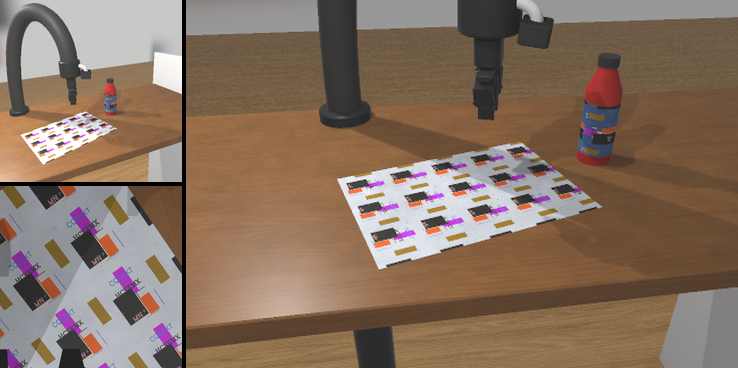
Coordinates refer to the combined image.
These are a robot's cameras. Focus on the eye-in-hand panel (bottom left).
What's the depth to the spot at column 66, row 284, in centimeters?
20.4 cm from the camera.
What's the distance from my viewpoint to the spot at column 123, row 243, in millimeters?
202 mm from the camera.
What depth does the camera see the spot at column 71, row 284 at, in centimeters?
It's about 20.4 cm away.
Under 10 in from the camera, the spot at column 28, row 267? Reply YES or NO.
YES
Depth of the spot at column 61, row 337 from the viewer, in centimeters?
20.8 cm or so.
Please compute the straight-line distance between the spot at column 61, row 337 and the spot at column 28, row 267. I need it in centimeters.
roughly 6.9 cm
